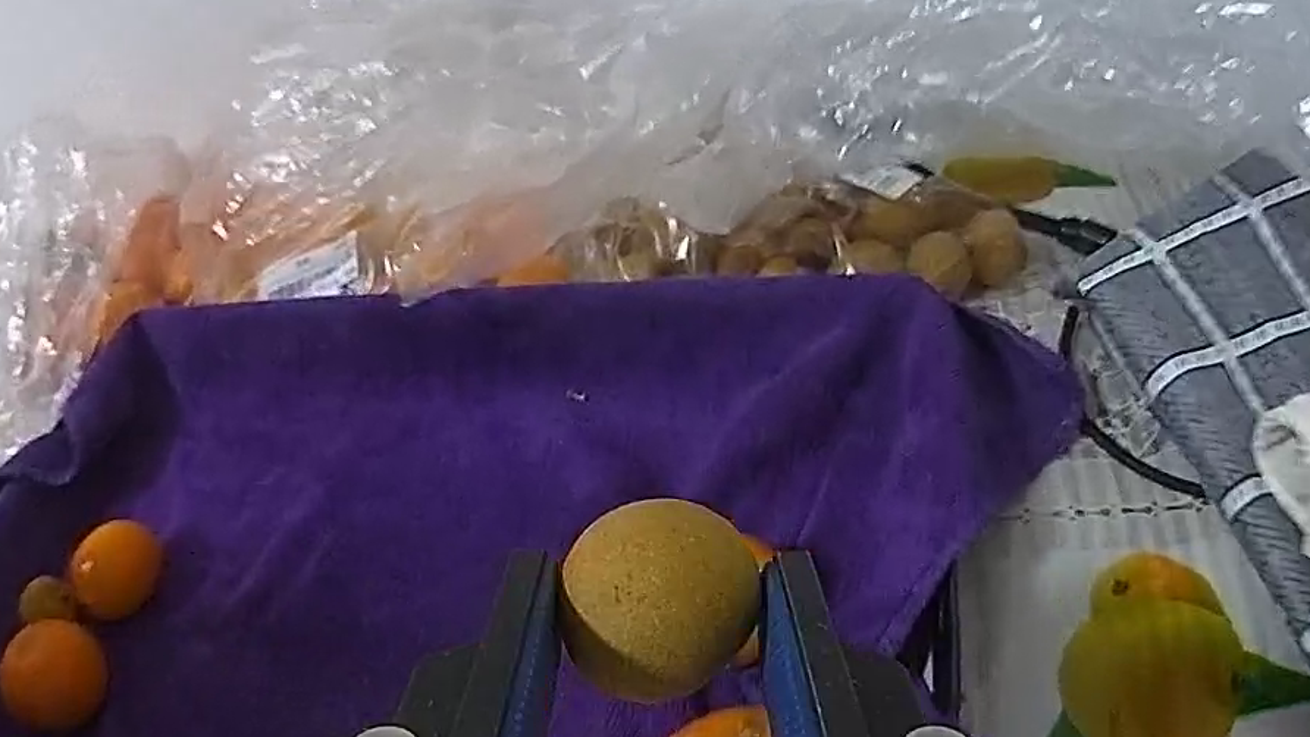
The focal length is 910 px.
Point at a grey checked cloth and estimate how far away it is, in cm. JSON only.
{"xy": [1269, 548], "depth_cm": 18.3}
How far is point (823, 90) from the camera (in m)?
0.256
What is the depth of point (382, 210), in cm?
34.7
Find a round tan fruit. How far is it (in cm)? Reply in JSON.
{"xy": [661, 615], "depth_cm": 10.7}
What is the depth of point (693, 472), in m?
0.265
